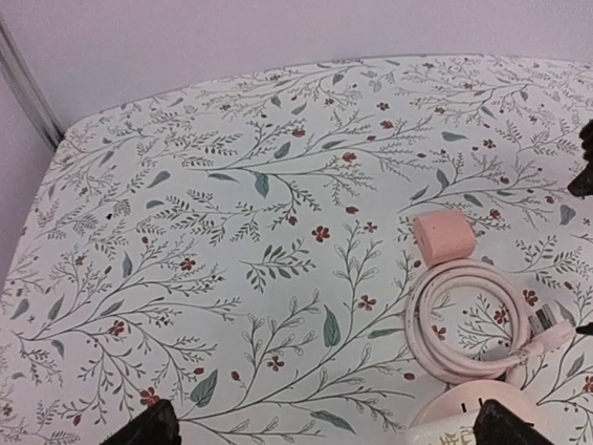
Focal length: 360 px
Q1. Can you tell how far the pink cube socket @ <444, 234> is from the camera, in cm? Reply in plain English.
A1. The pink cube socket @ <444, 234> appears at a camera distance of 28.6 cm.

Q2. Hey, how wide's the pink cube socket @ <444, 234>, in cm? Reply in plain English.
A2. To grasp the pink cube socket @ <444, 234>, the gripper must open about 4.8 cm.

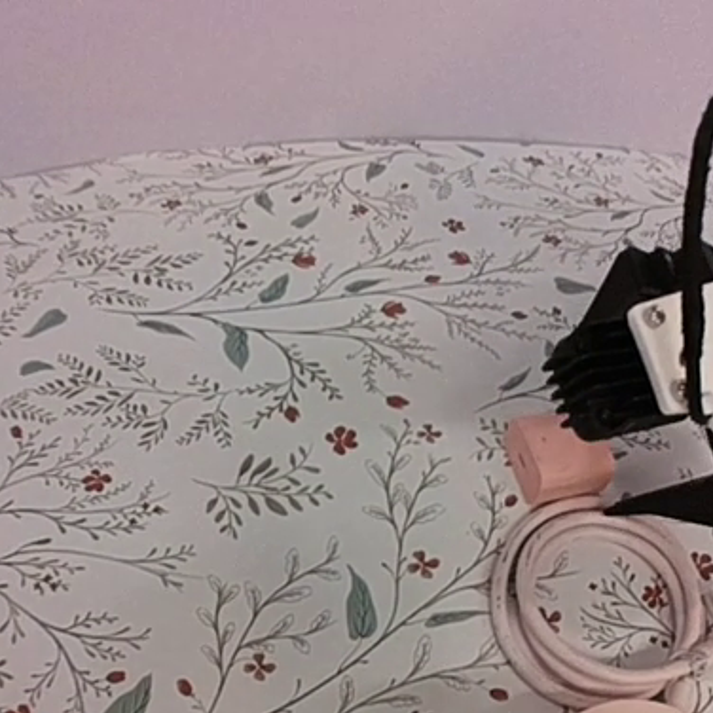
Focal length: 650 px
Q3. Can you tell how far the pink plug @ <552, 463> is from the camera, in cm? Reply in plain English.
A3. The pink plug @ <552, 463> appears at a camera distance of 29.9 cm.

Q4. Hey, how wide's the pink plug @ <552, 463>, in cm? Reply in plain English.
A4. To grasp the pink plug @ <552, 463>, the gripper must open about 5.0 cm.

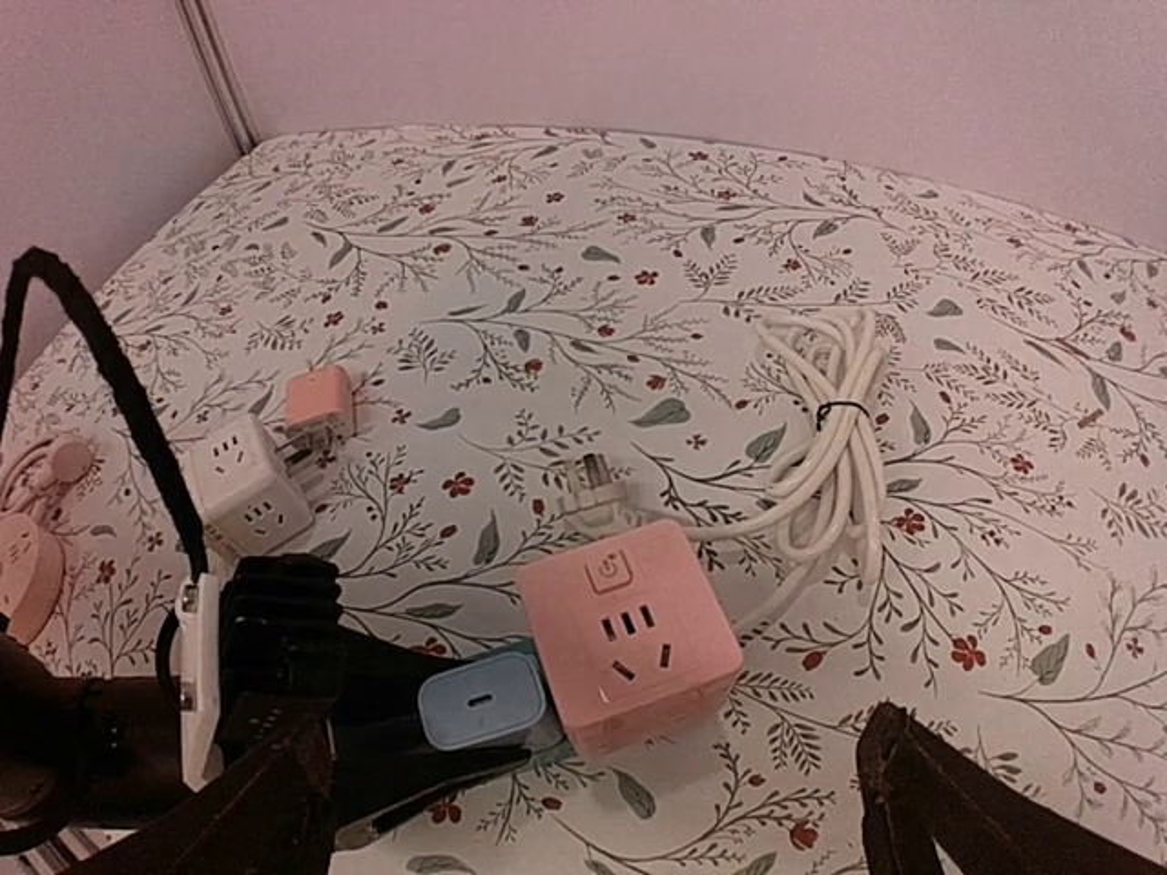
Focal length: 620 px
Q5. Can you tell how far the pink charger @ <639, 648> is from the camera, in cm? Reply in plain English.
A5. The pink charger @ <639, 648> appears at a camera distance of 18.5 cm.

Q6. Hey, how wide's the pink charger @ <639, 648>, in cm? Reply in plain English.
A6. To grasp the pink charger @ <639, 648>, the gripper must open about 5.8 cm.

